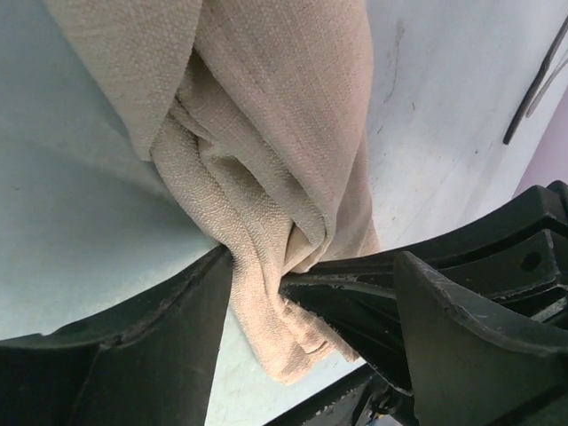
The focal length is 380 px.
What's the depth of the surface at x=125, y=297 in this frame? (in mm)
~138 mm
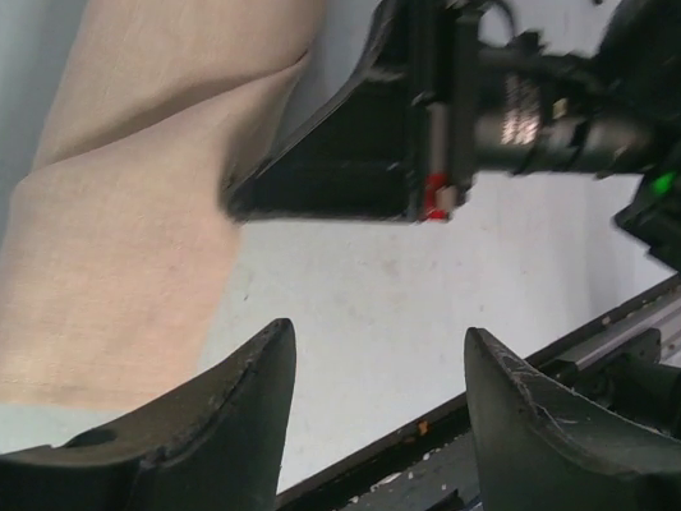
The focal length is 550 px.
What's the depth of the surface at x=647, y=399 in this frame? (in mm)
~478 mm
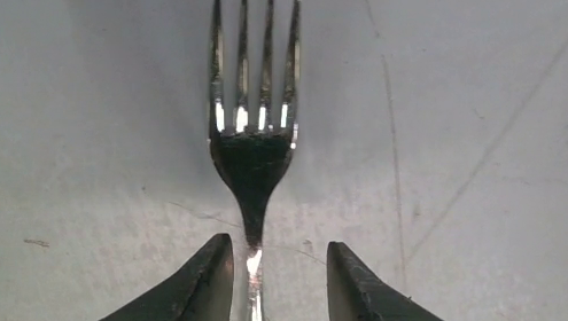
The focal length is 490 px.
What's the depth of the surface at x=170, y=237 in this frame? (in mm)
~163 mm
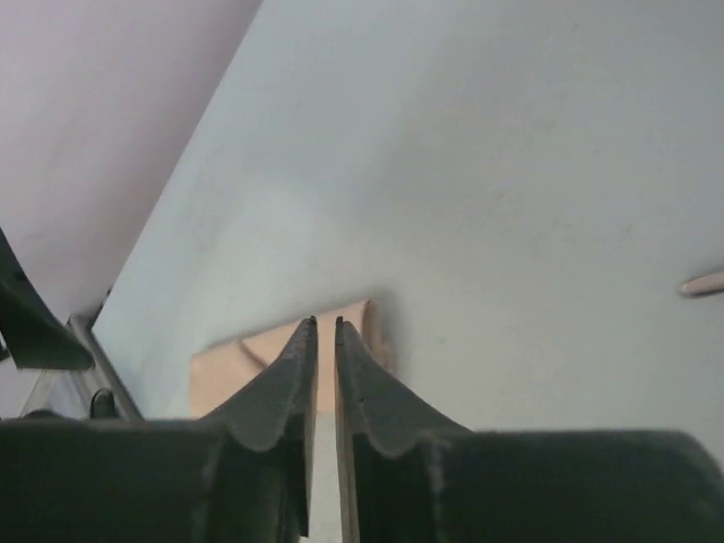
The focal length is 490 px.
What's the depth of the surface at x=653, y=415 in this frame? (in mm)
~334 mm
